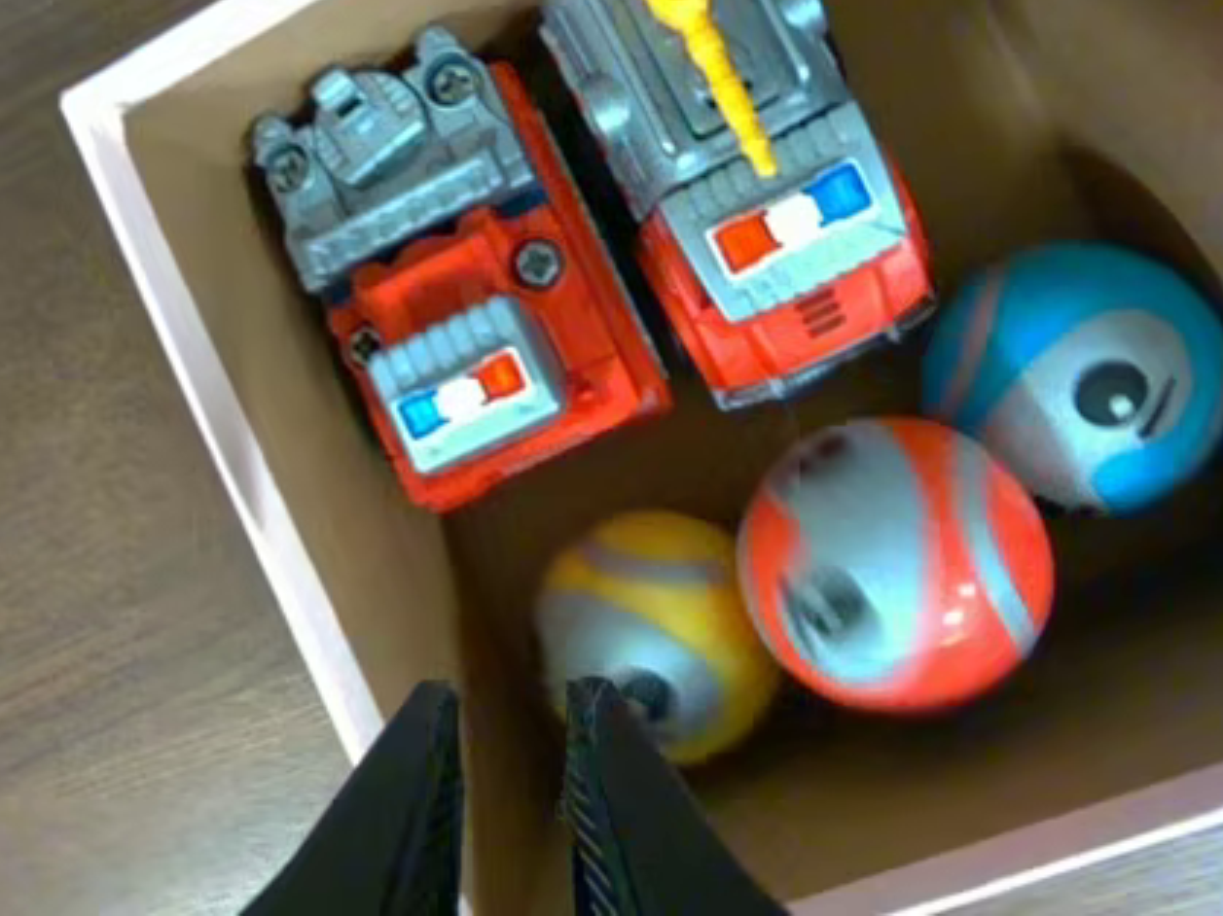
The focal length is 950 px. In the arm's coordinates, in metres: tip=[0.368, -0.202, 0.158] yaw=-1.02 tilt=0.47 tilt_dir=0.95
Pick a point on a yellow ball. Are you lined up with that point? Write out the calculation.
Yellow ball: pixel (649, 631)
Where the gripper would land: (624, 530)
Gap right in the picture ≈ 0.006 m
Gap up in the picture ≈ -0.020 m
Picture right, in the arm's axes = (cos(yaw), sin(yaw)) = (cos(-1.02), sin(-1.02)) = (0.523, -0.852)
Picture up, in the arm's axes = (-sin(yaw), cos(yaw)) = (0.852, 0.523)
Move = gap right × picture right + gap up × picture up = 0.006 × (0.523, -0.852) + (-0.020) × (0.852, 0.523) = (-0.014, -0.016) m
New position = tip + move = (0.368, -0.202) + (-0.014, -0.016) = (0.354, -0.218) m
Distance to move = √((-0.014)² + (-0.016)²) = 0.021 m
Lined up (within 0.02 m)? 0.021 ≥ 0.02, so no
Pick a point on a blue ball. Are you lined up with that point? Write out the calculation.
Blue ball: pixel (1093, 377)
Where the gripper would land: (624, 530)
Gap right in the picture ≈ 0.095 m
Gap up in the picture ≈ 0.036 m
Picture right, in the arm's axes = (cos(yaw), sin(yaw)) = (cos(-1.02), sin(-1.02)) = (0.523, -0.852)
Picture up, in the arm's axes = (-sin(yaw), cos(yaw)) = (0.852, 0.523)
Move = gap right × picture right + gap up × picture up = 0.095 × (0.523, -0.852) + 0.036 × (0.852, 0.523) = (0.080, -0.062) m
New position = tip + move = (0.368, -0.202) + (0.080, -0.062) = (0.448, -0.264) m
Distance to move = √(0.080² + (-0.062)²) = 0.101 m
Lined up (within 0.02 m)? 0.101 ≥ 0.02, so no
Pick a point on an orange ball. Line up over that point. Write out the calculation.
Orange ball: pixel (891, 567)
Where the gripper would land: (624, 530)
Gap right in the picture ≈ 0.053 m
Gap up in the picture ≈ -0.001 m
Picture right, in the arm's axes = (cos(yaw), sin(yaw)) = (cos(-1.02), sin(-1.02)) = (0.523, -0.852)
Picture up, in the arm's axes = (-sin(yaw), cos(yaw)) = (0.852, 0.523)
Move = gap right × picture right + gap up × picture up = 0.053 × (0.523, -0.852) + (-0.001) × (0.852, 0.523) = (0.027, -0.046) m
New position = tip + move = (0.368, -0.202) + (0.027, -0.046) = (0.395, -0.248) m
Distance to move = √(0.027² + (-0.046)²) = 0.053 m
Lined up before moving (within 0.02 m)? 0.053 ≥ 0.02, so no
